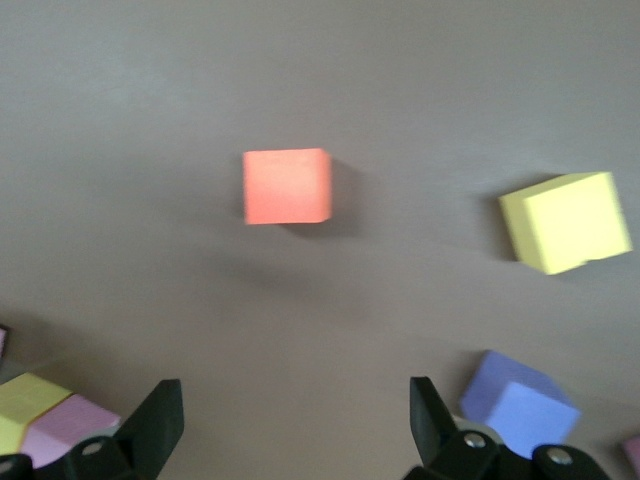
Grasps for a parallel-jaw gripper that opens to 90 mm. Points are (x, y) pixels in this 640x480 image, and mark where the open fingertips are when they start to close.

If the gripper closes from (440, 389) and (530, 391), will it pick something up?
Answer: No

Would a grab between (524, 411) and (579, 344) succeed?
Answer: No

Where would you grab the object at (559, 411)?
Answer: [[469, 428], [563, 381]]

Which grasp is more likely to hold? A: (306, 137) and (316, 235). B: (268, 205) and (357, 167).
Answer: A

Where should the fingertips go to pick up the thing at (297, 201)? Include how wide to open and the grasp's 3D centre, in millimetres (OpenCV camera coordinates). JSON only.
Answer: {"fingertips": [[257, 149], [325, 225]], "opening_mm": 90, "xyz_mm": [-27, -47, 340]}

